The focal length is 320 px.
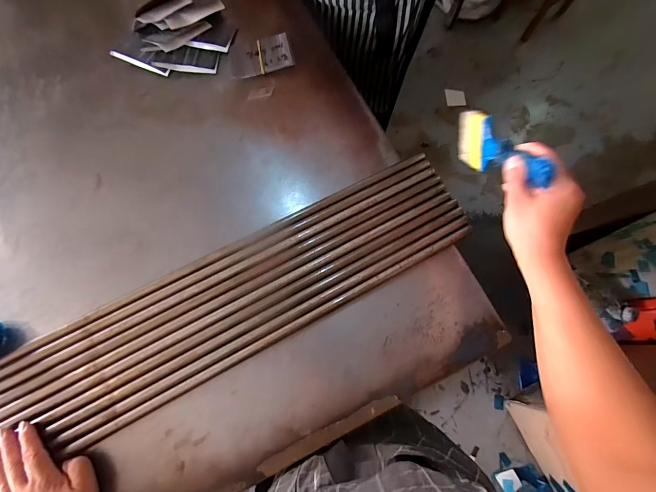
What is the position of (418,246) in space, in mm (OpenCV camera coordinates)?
(136, 0, 485)

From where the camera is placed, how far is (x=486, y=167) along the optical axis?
1.521 ft

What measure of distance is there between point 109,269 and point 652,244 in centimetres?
143.4

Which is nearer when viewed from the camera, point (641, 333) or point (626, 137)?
point (641, 333)

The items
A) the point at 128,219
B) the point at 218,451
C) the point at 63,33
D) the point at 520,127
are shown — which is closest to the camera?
the point at 218,451

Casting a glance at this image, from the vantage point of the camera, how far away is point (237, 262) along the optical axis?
471 millimetres

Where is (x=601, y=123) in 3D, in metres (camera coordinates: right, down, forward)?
(1.411, -0.630, 1.668)

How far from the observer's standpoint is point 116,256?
1.594 feet

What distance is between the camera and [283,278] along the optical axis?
468mm

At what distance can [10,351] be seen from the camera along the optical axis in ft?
1.472

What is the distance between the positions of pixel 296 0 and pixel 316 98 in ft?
0.745

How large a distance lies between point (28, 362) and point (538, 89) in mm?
2362

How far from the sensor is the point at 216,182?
515mm

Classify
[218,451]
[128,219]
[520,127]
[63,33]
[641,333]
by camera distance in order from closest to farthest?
[218,451]
[128,219]
[63,33]
[641,333]
[520,127]

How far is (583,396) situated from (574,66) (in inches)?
80.50

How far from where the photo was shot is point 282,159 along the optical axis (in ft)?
1.765

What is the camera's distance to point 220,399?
431 mm

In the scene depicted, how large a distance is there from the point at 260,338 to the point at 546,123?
1.809m

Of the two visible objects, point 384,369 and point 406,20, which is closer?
point 384,369

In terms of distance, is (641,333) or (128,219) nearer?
(128,219)

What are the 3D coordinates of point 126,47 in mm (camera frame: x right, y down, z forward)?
(-358, -354, 576)

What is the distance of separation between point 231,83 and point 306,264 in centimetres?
36.1

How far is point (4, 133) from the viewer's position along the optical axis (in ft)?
1.738
